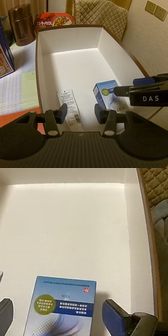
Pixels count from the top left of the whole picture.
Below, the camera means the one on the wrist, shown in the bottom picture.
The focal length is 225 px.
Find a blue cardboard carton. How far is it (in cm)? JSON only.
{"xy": [60, 318], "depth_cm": 20.9}
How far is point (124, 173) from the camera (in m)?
0.332
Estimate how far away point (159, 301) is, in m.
0.134
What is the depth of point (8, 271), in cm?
29.2
